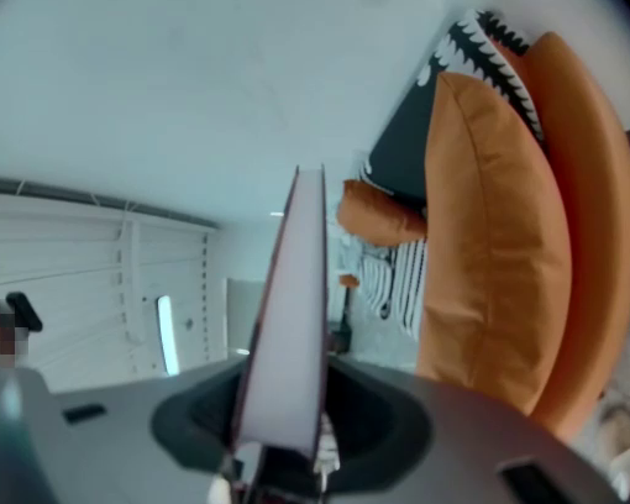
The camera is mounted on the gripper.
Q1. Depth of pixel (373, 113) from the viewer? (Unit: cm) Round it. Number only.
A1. 43

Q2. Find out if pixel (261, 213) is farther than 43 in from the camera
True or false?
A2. true

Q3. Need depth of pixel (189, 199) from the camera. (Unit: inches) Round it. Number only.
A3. 61

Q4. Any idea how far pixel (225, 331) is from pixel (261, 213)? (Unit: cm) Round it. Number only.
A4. 290

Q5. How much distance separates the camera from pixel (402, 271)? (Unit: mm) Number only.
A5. 870

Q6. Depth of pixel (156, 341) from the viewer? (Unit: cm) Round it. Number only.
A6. 189

